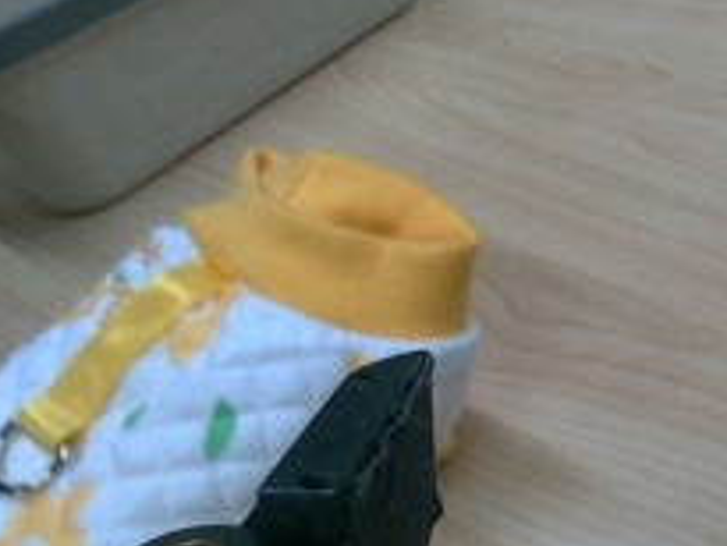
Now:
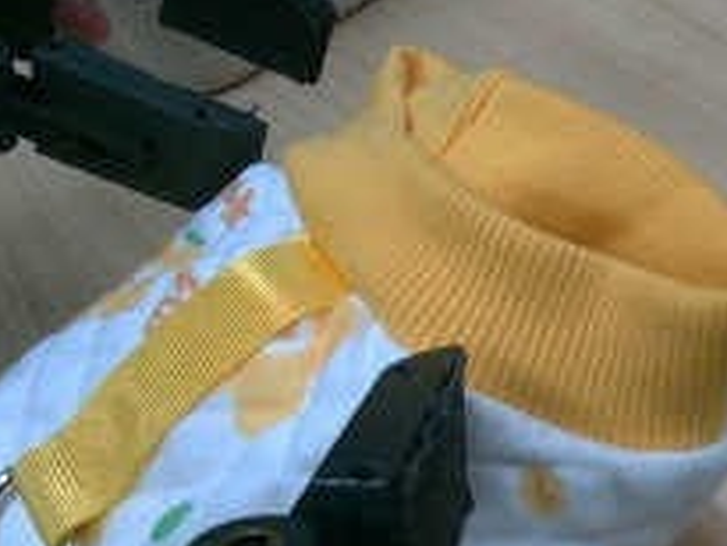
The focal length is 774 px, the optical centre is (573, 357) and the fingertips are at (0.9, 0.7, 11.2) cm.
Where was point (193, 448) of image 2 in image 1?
[142, 379]
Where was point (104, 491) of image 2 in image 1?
[83, 413]
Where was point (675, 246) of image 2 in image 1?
[422, 229]
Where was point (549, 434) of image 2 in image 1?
[361, 339]
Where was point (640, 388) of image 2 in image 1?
[409, 305]
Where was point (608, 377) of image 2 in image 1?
[391, 301]
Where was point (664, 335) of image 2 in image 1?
[419, 273]
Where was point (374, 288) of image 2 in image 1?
[250, 276]
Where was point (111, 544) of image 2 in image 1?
[94, 442]
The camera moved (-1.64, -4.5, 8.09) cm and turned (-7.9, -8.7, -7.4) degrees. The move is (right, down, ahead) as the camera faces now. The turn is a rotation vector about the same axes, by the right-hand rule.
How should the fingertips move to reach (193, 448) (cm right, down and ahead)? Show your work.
Match in image 1: (142, 379)
Lens distortion: small
Without the rotation = (142, 379) rotated by (7.9, 8.7, 7.4) degrees = (289, 229)
Shift in y = 229 − 448 = -219 px
Pixels from centre = 229 − 357 = -128 px
Depth = (focal length × move down − pixels from centre × move ahead) / shift = (774 × (-4.5) − (-128) × 8.09) / (-219) = (-3483 − (-1035.52)) / (-219) = -2447.48 / (-219) = 11.2 cm
Right of the camera = (x − centre x) × depth / focal length = (193 − 573) × 11.2 / 774 = -5.5 cm
Down from the camera = (y − centre y) × depth / focal length = (448 − 357) × 11.2 / 774 = 1.3 cm
From the fingertips = (right, down, depth) − fingertips = (-5.5, 1.3, 11.2) − (0.9, 0.7, 11.2) = (-6.4, 0.6, 0.0) cm
Would closing now pinch that exact spot? no
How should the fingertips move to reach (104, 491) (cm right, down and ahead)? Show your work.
Match in image 1: (83, 413)
Lens distortion: small
Without the rotation = (83, 413) rotated by (7.9, 8.7, 7.4) degrees = (236, 254)
Shift in y = 254 − 491 = -237 px
Pixels from centre = 254 − 357 = -103 px
Depth = (focal length × move down − pixels from centre × move ahead) / shift = (774 × (-4.5) − (-103) × 8.09) / (-237) = (-3483 − (-833.27)) / (-237) = -2649.73 / (-237) = 11.2 cm
Right of the camera = (x − centre x) × depth / focal length = (104 − 573) × 11.2 / 774 = -6.8 cm
Down from the camera = (y − centre y) × depth / focal length = (491 − 357) × 11.2 / 774 = 1.9 cm
From the fingertips = (right, down, depth) − fingertips = (-6.8, 1.9, 11.2) − (0.9, 0.7, 11.2) = (-7.7, 1.2, 0.0) cm
Would closing now pinch that exact spot? no
